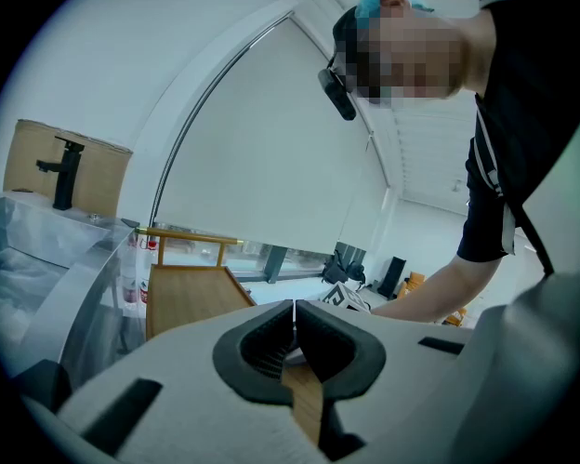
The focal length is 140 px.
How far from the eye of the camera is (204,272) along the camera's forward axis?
486 mm

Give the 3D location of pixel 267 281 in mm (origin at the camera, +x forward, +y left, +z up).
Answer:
(1201, 203, -438)

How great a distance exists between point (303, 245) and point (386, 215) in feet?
9.395

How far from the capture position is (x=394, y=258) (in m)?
3.159

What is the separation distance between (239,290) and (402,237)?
4321 mm

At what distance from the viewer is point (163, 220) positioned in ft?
1.782

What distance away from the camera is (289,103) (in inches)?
30.74

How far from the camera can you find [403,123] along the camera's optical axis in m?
1.503

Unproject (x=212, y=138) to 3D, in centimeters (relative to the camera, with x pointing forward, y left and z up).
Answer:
(58.1, 39.5, 47.6)

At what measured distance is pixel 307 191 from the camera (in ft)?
3.755

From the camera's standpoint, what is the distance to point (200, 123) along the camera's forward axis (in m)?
0.516

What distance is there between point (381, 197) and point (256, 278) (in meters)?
3.169

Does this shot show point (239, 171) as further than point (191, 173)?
Yes

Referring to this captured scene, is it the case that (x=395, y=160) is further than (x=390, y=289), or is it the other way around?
(x=390, y=289)

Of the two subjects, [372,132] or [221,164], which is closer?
[221,164]

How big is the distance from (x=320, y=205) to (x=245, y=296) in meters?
1.094

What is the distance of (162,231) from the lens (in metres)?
0.378

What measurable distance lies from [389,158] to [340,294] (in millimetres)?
3136

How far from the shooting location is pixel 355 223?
206.6 centimetres

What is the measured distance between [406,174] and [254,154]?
376.5 cm

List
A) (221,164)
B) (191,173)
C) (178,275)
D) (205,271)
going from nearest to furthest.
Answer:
(178,275) < (205,271) < (191,173) < (221,164)

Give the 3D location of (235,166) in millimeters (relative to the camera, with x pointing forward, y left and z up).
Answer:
(711, 303, 361)

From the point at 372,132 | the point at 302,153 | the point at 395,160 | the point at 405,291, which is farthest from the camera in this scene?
the point at 405,291
